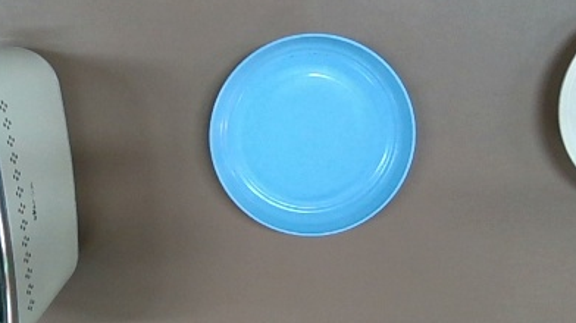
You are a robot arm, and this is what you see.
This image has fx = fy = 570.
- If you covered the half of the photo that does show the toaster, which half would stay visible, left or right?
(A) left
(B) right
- B
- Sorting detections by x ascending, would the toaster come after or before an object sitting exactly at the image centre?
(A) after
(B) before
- B
